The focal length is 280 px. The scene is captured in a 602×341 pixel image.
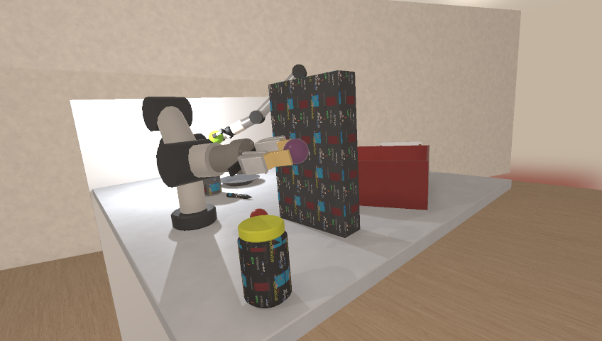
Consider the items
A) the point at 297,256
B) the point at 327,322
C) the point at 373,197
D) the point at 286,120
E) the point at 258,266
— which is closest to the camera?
the point at 258,266

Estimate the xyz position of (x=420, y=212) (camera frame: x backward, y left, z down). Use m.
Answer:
(-0.668, -0.281, 0.099)

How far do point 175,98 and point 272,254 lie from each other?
0.51 m

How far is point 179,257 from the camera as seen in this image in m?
0.53

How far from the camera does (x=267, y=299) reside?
363 millimetres

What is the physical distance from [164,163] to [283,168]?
0.25 m

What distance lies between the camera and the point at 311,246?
53.9 cm

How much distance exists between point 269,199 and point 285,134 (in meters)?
0.30

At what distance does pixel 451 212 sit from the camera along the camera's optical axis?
2.147 feet

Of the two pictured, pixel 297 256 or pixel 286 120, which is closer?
pixel 297 256

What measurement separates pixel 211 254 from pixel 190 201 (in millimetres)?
185

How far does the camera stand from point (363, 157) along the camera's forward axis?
101.9 cm

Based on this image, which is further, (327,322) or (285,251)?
(327,322)

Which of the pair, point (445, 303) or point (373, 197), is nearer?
point (373, 197)

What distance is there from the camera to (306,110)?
1.879 ft

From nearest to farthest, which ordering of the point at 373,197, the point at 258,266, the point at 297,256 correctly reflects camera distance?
the point at 258,266 → the point at 297,256 → the point at 373,197

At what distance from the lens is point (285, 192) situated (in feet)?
2.19

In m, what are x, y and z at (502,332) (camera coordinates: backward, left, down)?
(-1.483, -1.050, 0.847)

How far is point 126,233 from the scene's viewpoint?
672 millimetres

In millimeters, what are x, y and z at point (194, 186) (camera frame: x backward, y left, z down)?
(-667, 251, 38)

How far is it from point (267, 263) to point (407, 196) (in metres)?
0.46

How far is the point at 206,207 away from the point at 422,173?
53.1cm

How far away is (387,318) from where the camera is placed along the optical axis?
1.64m
